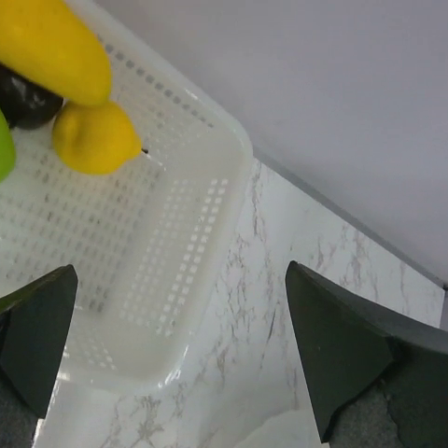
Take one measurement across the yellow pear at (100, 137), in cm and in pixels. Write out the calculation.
Real size: about 7.6 cm
Edge pixels: (52, 139), (138, 137)
Apparent size = sqrt((138 - 52)^2 + (139 - 137)^2) = 86 px
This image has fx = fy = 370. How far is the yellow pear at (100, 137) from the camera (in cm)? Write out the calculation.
Depth = focal length * real size / apparent size = 370 * 7.6 / 86 = 32.7 cm
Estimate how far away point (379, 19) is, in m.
0.272
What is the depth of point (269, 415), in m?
0.516
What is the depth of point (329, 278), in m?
0.596
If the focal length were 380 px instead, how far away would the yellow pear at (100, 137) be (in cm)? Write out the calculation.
Depth = focal length * real size / apparent size = 380 * 7.6 / 86 = 33.6 cm
